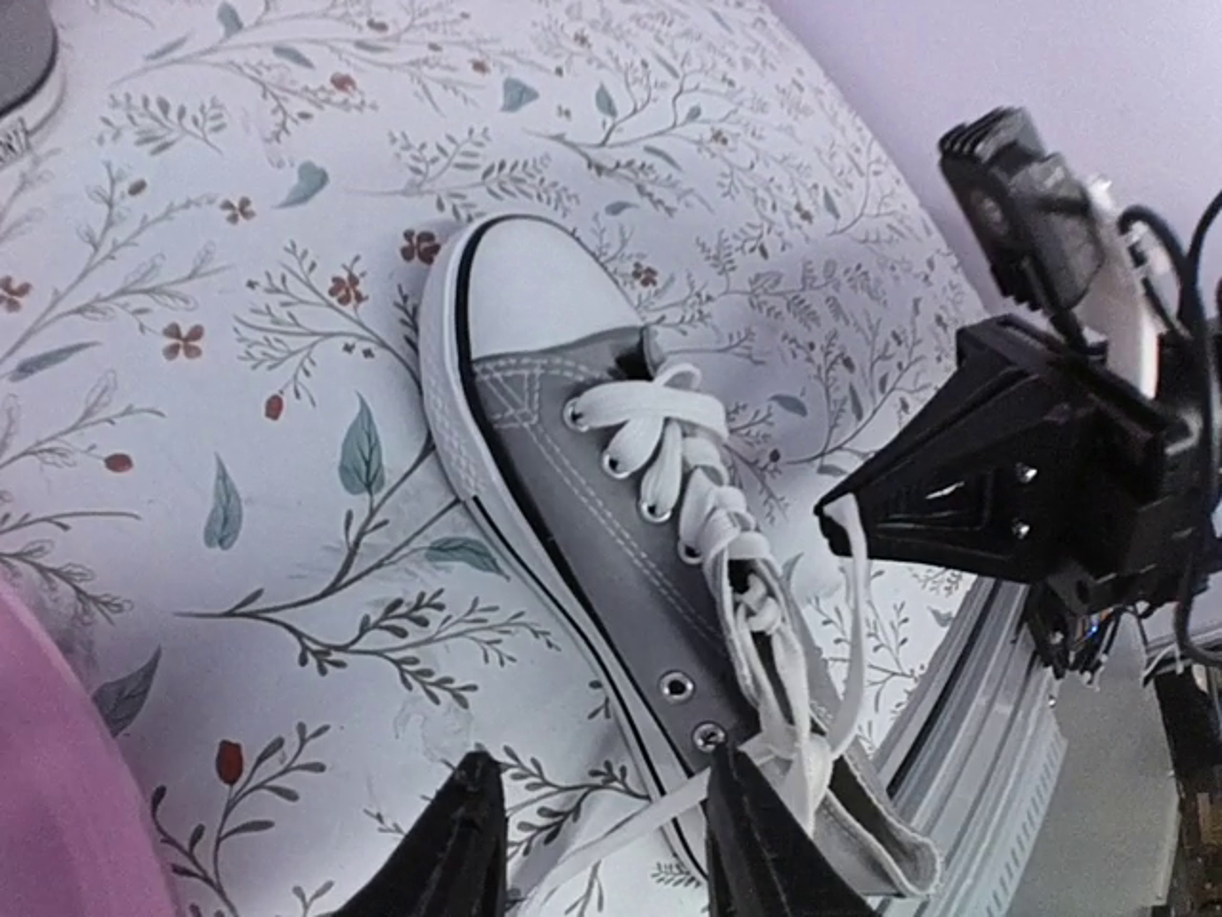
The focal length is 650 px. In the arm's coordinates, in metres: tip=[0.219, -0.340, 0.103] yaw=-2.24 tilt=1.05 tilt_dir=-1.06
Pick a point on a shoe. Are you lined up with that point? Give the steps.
Shoe: at (579, 440)
Where the gripper would land if lowered straight down: (426, 767)
Gap right in the image ≈ 0.019 m
Gap up in the image ≈ 0.086 m
Image right, in the arm's axes = (cos(yaw), sin(yaw)) = (cos(-2.24), sin(-2.24)) = (-0.620, -0.784)
Image up, in the arm's axes = (-sin(yaw), cos(yaw)) = (0.784, -0.620)
Move = gap right × image right + gap up × image up = 0.019 × (-0.620, -0.784) + 0.086 × (0.784, -0.620) = (0.056, -0.068) m
New position = tip + move = (0.219, -0.340) + (0.056, -0.068) = (0.275, -0.408) m
Distance to move = √(0.056² + (-0.068)²) = 0.088 m
Lined up (within 0.02 m)? 0.088 ≥ 0.02, so no
